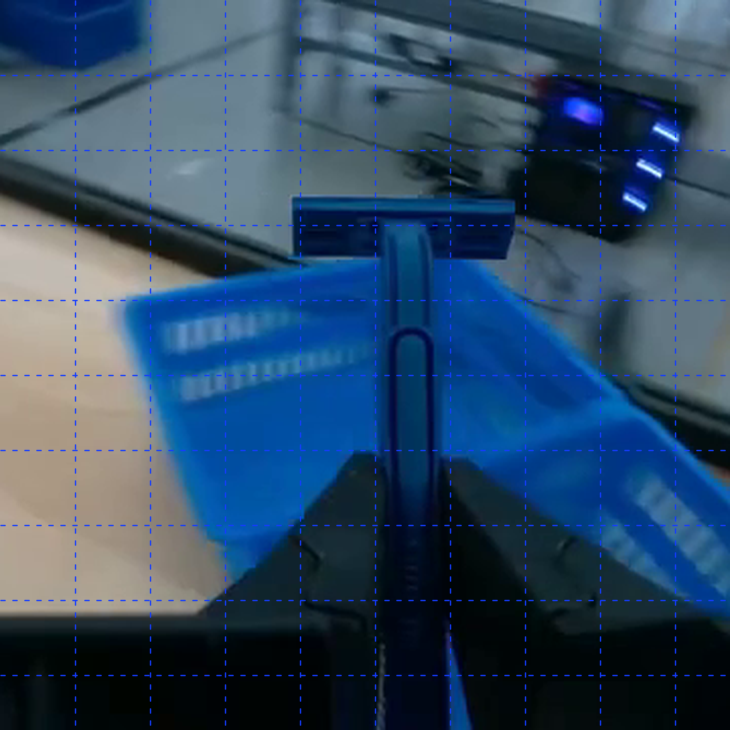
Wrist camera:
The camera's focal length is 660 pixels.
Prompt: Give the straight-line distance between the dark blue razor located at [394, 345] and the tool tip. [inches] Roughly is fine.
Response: 1 in

